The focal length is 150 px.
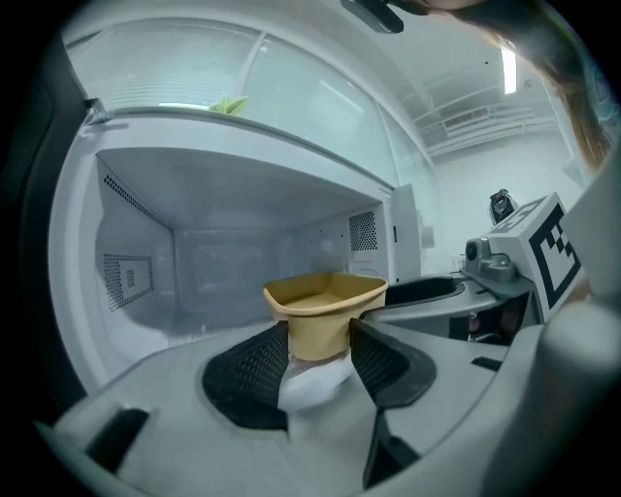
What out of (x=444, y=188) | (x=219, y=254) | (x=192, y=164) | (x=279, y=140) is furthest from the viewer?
(x=444, y=188)

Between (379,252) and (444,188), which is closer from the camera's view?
(379,252)

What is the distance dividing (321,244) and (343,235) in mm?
62

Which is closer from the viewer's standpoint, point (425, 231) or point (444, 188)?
point (425, 231)

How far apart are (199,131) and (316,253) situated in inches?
10.68

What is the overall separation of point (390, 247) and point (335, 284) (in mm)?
94

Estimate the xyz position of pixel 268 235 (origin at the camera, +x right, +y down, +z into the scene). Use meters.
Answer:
(-0.118, -0.034, 0.353)

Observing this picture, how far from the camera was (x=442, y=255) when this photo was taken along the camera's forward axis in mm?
1922

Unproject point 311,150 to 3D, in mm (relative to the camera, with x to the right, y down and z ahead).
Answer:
(-3, -87, 115)

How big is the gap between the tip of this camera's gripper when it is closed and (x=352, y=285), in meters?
0.061

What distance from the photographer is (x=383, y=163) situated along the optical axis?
846mm

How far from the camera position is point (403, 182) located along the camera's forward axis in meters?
1.008

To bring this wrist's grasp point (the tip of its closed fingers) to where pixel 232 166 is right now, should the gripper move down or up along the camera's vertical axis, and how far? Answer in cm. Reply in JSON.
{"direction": "up", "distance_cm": 11.3}

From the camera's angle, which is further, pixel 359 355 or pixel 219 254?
pixel 219 254

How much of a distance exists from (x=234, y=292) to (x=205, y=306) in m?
0.070

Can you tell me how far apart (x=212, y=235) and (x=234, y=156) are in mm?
262

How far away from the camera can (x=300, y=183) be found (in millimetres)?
128

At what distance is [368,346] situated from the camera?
0.237 feet

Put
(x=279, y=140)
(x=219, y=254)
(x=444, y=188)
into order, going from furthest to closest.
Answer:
(x=444, y=188) > (x=219, y=254) > (x=279, y=140)

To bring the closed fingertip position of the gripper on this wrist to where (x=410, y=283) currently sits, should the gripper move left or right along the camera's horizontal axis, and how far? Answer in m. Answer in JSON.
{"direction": "right", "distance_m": 0.101}

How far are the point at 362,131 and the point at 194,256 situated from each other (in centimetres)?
102.5

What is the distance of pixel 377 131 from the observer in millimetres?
872

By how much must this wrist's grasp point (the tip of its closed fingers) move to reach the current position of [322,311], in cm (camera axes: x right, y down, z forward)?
(-0.4, -1.3, -1.8)

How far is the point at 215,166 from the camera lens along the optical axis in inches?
3.32

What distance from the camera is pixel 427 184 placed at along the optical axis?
162.7cm

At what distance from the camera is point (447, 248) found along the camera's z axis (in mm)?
2226

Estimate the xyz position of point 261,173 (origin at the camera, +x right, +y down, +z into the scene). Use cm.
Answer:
(-4.3, -6.0, 10.4)
